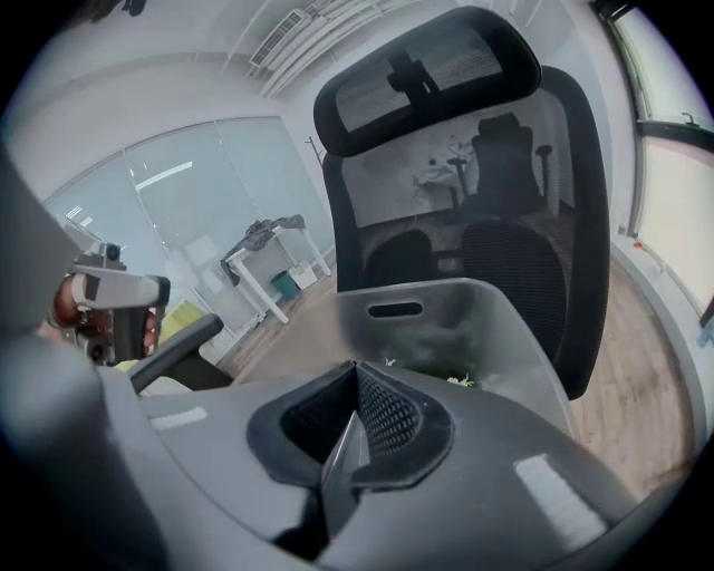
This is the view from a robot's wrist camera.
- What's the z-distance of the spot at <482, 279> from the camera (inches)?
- Roughly 7.8 in.
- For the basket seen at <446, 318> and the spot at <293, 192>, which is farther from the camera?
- The more distant is the spot at <293, 192>.
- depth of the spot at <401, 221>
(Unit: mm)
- Maybe 265 mm.
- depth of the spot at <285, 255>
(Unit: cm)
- The camera is 199.3 cm from the spot at <285, 255>.
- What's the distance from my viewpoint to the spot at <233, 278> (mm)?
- That's 1322 mm.
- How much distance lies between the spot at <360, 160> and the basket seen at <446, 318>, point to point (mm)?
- Roughly 322 mm in a straight line.
